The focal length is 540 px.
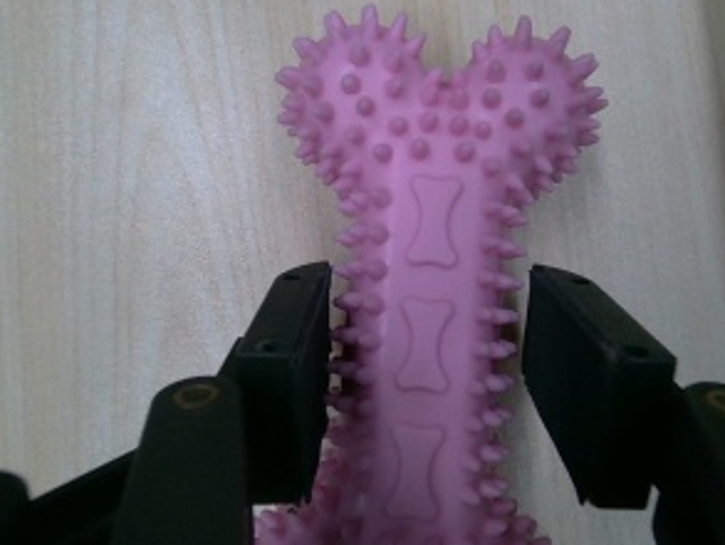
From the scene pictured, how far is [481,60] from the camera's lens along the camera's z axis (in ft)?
0.27

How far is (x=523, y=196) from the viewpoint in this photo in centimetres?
8.3

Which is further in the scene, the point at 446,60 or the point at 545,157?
the point at 446,60

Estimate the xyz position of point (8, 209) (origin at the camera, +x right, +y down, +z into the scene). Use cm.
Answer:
(-8.1, -1.4, 12.4)

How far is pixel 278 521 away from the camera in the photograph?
0.266ft

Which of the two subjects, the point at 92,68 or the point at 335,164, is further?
the point at 92,68

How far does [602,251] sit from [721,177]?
0.03 m

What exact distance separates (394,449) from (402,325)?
0.02m

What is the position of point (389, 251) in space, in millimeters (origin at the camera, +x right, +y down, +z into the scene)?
(4, -3, 81)

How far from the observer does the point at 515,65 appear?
0.268 feet

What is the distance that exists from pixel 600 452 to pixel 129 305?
0.326 ft

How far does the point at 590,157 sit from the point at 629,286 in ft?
0.10

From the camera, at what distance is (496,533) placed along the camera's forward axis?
0.08 m

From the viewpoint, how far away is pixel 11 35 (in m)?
0.13

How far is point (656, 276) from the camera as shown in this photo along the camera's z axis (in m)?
0.12

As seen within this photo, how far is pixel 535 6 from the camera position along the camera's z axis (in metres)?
0.12

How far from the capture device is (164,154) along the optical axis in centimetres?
12.3

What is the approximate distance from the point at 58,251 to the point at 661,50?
5.66 inches

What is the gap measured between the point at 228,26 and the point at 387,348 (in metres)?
0.09

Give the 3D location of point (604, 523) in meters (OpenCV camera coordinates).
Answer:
(0.051, 0.053, 0.112)

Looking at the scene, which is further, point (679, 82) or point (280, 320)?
point (679, 82)
